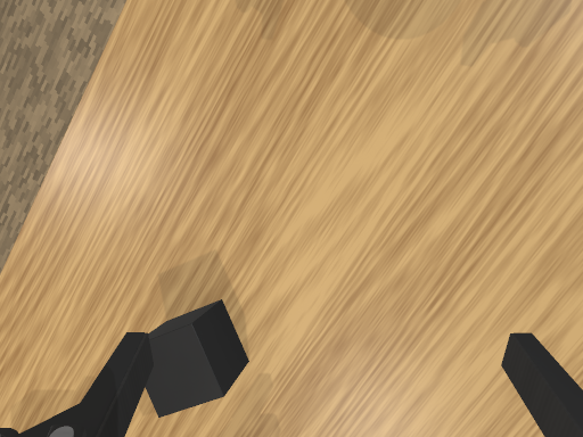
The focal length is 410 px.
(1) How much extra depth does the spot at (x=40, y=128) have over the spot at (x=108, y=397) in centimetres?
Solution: about 121.9 cm
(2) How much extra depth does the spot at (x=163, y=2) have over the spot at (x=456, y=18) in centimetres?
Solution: about 3.7 cm
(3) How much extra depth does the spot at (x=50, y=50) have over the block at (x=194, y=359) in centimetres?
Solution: about 103.2 cm
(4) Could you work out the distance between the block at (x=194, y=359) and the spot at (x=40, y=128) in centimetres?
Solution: about 135.2 cm
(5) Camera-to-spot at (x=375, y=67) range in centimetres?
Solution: about 24.7 cm
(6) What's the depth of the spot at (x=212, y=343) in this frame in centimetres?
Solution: about 25.2 cm
